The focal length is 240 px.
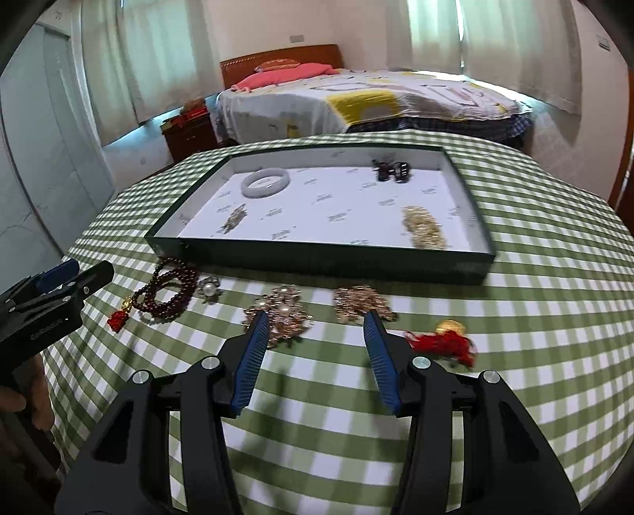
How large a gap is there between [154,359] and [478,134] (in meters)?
1.202

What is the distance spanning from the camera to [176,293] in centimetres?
20.3

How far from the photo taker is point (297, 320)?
15.9 cm

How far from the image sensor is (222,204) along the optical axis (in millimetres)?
305

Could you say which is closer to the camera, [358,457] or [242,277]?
[358,457]

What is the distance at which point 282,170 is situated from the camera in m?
0.330

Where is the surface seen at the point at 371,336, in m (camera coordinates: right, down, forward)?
(0.025, 0.036, 0.103)

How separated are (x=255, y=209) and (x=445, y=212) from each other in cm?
21.6

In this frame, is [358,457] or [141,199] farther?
[141,199]

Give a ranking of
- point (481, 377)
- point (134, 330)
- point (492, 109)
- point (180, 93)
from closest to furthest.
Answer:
1. point (481, 377)
2. point (134, 330)
3. point (492, 109)
4. point (180, 93)

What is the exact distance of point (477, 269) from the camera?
15.0 centimetres

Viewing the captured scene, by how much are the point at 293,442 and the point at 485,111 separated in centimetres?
123.3

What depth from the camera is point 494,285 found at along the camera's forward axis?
16.0 cm

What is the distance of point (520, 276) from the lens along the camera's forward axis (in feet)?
0.522

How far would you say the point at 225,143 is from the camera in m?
2.123

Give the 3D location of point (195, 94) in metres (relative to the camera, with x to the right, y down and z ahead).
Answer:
(-1.155, -1.538, 1.749)

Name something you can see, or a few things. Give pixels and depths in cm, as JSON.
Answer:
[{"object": "gold coin", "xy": [444, 340], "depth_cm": 12.9}, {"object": "pearl brooch", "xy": [209, 288], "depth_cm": 18.6}]

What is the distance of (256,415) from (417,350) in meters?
0.105
